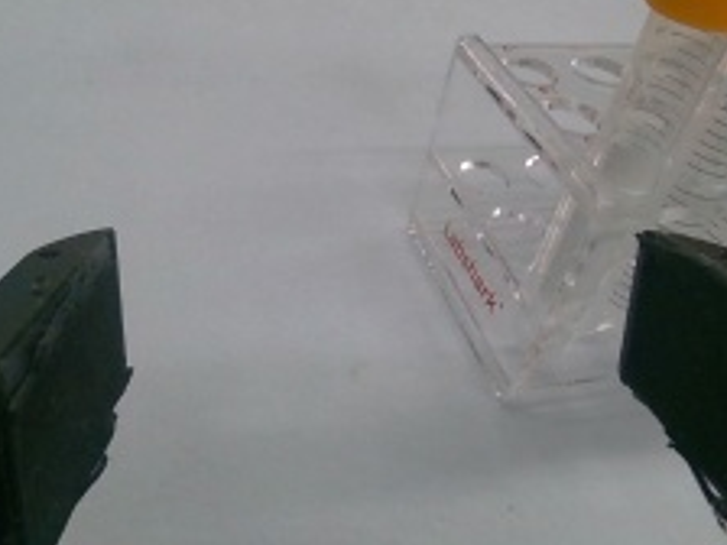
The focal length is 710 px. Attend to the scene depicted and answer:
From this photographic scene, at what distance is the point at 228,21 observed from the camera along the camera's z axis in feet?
1.156

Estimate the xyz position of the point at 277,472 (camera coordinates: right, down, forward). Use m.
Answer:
(-0.022, 0.050, 0.178)

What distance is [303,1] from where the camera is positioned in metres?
0.382

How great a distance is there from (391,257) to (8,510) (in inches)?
7.34

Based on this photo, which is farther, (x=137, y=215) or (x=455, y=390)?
(x=137, y=215)

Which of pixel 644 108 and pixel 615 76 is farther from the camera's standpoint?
pixel 615 76

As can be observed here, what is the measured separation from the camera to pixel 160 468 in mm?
172

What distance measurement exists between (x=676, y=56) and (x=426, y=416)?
0.108m

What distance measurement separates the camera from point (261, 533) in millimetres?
165

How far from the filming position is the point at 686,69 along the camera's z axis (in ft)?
0.489

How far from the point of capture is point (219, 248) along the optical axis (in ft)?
0.761

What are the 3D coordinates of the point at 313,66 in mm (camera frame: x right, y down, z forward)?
(-24, -97, 331)

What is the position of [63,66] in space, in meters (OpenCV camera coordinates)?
(-0.132, -0.091, 0.297)

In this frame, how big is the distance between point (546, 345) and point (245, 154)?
14.0cm

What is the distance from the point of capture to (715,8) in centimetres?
13.5

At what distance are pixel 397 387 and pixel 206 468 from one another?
0.194 ft

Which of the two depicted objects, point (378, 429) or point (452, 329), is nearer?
point (378, 429)

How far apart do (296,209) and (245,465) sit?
0.105 m

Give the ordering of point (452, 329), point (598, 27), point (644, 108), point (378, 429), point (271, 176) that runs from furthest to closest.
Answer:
point (598, 27) > point (271, 176) > point (452, 329) > point (378, 429) > point (644, 108)

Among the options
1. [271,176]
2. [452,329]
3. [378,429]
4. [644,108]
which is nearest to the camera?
[644,108]

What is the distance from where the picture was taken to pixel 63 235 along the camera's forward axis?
0.225 m

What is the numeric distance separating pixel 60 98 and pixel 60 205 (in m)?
0.069

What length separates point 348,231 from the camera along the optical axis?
24.9 cm
